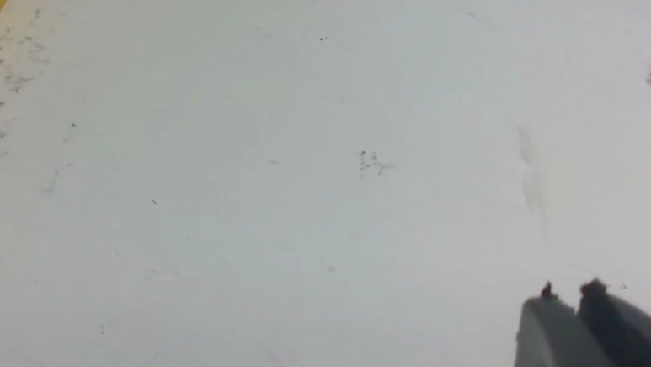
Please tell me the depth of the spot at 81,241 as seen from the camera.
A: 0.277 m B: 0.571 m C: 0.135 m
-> A
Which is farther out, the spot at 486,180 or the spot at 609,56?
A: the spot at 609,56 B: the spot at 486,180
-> A
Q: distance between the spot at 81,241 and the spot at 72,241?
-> 0.003 m
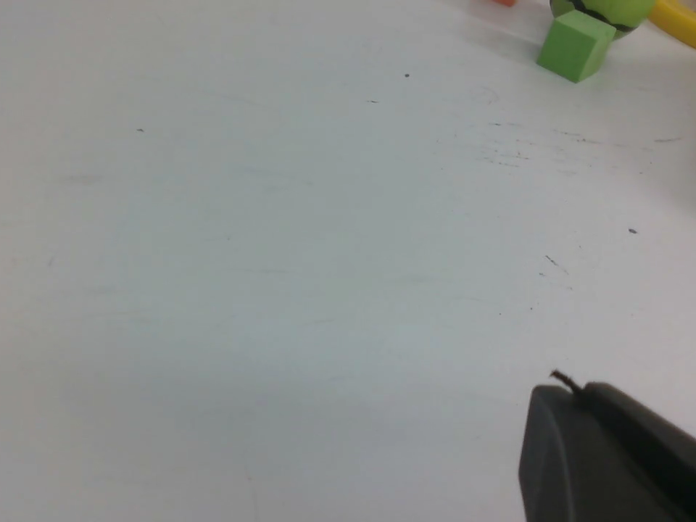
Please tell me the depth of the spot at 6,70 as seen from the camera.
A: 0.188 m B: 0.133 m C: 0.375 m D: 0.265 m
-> C
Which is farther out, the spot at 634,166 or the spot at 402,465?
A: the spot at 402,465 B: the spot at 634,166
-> B
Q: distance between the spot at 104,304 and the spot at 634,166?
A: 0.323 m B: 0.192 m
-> A
